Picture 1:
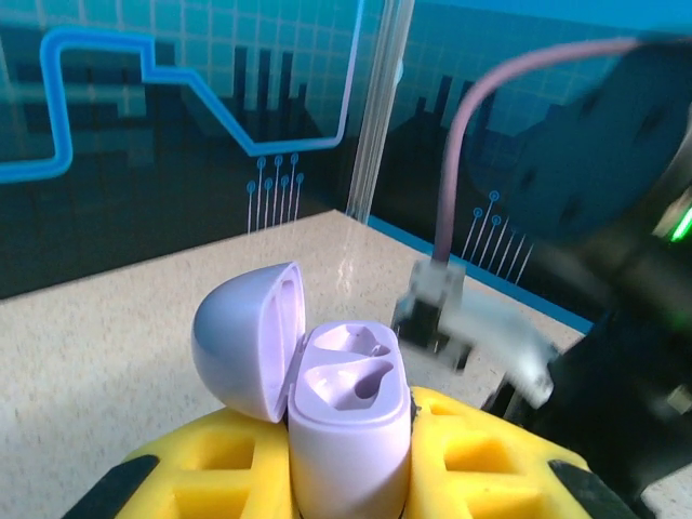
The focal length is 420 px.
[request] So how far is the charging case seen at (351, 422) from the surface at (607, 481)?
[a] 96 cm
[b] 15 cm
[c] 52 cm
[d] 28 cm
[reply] [b]
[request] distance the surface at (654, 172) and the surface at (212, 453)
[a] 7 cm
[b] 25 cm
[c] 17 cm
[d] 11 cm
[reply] [d]
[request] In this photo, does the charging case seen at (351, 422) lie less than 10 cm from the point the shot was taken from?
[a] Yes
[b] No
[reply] [a]
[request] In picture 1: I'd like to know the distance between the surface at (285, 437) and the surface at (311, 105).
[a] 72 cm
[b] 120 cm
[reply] [a]
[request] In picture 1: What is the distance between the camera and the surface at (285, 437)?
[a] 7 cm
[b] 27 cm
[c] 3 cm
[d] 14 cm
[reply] [a]
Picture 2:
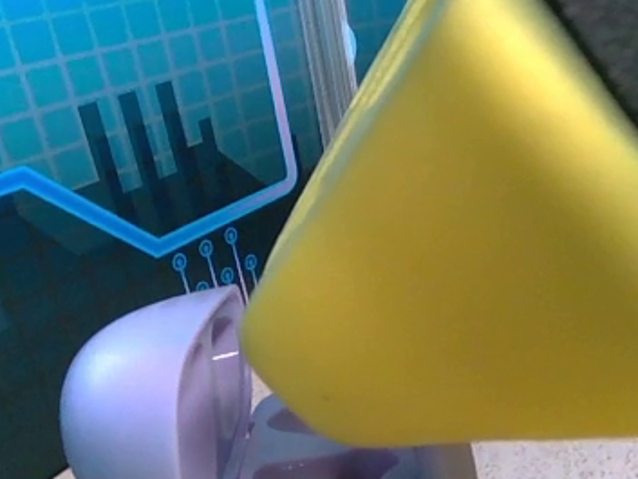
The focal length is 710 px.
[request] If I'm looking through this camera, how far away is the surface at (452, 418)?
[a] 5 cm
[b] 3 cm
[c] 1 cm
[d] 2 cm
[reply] [a]
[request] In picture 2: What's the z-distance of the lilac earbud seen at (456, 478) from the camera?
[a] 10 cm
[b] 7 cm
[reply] [b]
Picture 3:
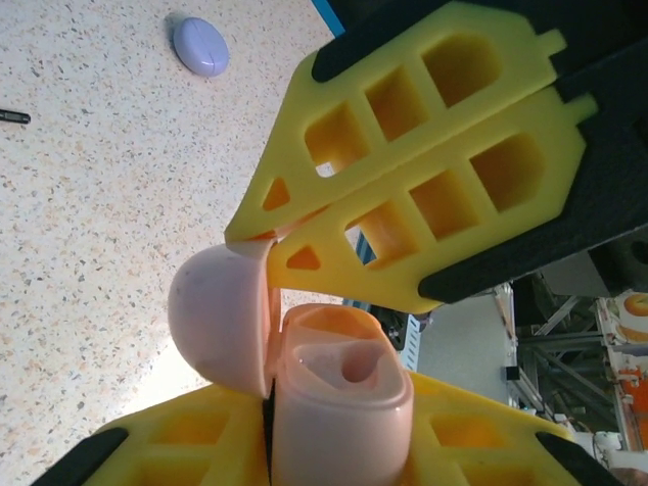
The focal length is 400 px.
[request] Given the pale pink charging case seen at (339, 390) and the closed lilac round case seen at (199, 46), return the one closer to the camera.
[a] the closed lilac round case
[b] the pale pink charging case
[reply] [b]
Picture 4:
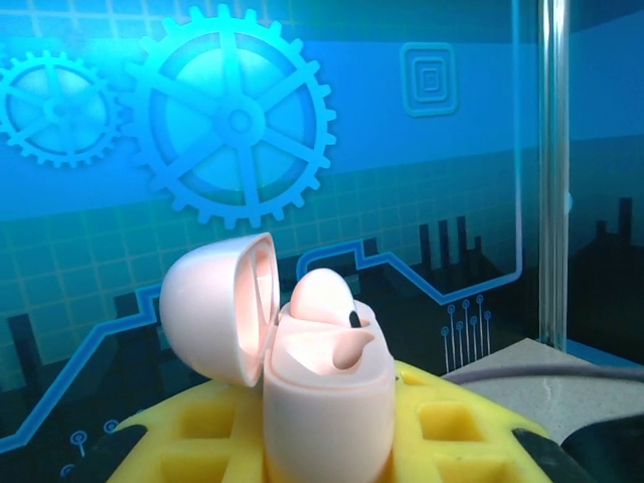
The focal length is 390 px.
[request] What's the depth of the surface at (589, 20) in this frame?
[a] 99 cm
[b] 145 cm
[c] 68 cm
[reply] [c]
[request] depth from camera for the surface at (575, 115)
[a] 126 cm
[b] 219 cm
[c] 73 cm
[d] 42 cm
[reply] [c]
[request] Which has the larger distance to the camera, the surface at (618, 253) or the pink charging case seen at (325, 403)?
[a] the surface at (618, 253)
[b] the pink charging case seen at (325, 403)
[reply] [a]
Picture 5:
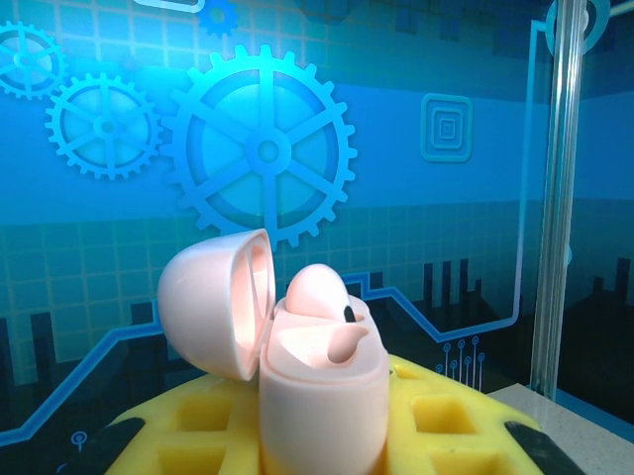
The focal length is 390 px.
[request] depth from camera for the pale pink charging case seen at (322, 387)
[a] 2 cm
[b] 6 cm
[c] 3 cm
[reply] [b]
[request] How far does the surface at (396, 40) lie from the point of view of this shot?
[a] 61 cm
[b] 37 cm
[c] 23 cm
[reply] [a]
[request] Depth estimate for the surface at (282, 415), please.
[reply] 6 cm
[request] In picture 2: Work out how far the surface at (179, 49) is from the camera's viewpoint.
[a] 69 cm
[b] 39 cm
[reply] [a]
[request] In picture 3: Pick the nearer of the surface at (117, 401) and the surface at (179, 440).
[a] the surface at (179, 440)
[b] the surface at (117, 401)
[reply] [a]
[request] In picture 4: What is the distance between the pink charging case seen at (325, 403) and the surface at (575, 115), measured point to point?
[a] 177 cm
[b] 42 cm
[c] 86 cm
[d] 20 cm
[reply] [c]
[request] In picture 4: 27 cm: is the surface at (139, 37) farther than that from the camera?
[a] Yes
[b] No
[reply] [a]
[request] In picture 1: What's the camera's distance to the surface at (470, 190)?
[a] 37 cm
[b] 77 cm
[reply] [b]
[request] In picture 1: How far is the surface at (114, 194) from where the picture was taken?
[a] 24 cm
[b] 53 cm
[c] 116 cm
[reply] [b]
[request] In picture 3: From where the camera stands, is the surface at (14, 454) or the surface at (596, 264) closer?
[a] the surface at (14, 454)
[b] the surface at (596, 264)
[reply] [b]
